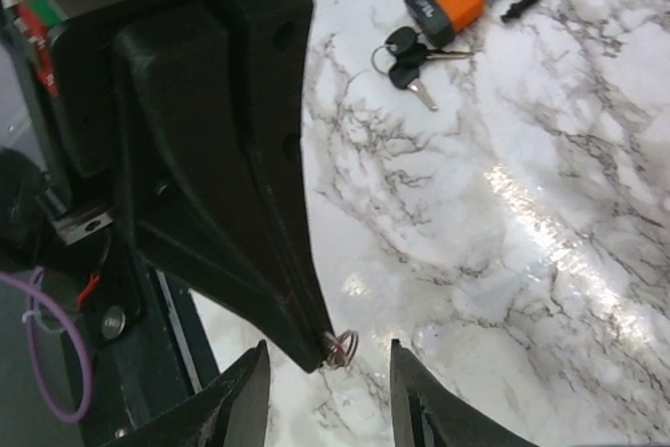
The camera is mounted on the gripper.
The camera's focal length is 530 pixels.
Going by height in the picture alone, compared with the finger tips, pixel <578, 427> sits lower.
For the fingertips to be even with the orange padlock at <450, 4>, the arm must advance 30.3 centimetres.
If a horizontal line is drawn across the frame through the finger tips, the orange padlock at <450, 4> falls above it.
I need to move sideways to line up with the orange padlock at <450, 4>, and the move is 7.8 centimetres to the right.
